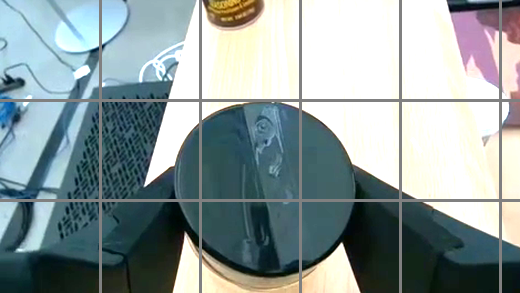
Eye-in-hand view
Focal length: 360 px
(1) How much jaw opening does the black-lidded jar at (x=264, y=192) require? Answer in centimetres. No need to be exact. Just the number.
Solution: 4
